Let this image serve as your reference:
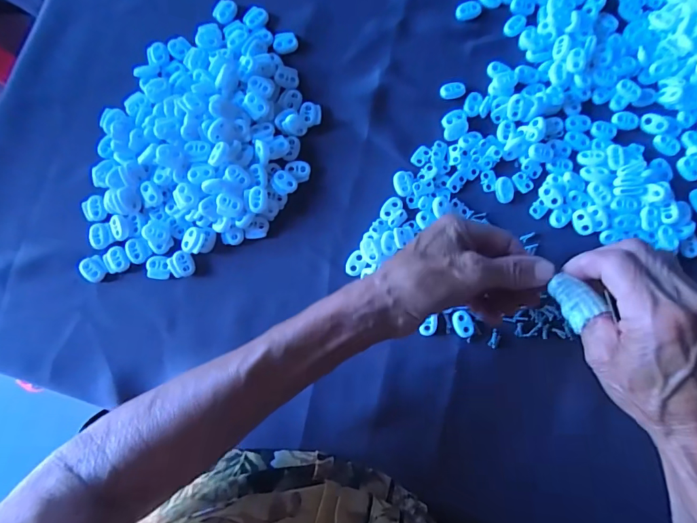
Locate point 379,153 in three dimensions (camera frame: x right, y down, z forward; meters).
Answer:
(0.027, -0.094, 0.371)

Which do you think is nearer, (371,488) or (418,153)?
(371,488)

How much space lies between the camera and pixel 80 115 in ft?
1.226

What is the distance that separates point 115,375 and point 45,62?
0.932ft

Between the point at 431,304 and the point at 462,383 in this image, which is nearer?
the point at 431,304

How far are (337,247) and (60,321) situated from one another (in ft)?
0.788

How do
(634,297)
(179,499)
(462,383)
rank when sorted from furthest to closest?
(462,383)
(179,499)
(634,297)

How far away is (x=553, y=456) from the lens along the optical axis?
0.337 meters

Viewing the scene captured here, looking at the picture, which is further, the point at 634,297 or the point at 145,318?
the point at 145,318

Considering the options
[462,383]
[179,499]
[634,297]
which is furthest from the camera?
[462,383]

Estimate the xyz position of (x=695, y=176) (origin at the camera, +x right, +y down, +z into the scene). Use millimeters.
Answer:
(298, -73, 365)

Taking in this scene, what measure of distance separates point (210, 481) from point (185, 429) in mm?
99

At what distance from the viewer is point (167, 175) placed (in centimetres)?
35.4

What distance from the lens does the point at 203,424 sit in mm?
252

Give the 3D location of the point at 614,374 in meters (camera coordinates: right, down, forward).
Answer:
(0.147, 0.062, 0.235)

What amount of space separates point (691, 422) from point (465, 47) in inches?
12.99

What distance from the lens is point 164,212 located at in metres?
0.359

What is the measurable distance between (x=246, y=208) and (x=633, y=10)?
391 millimetres

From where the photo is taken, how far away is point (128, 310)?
1.162 feet

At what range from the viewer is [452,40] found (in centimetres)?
38.5

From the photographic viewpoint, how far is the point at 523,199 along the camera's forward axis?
14.41 inches

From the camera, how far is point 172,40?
1.237 ft

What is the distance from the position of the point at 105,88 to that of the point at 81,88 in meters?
0.023
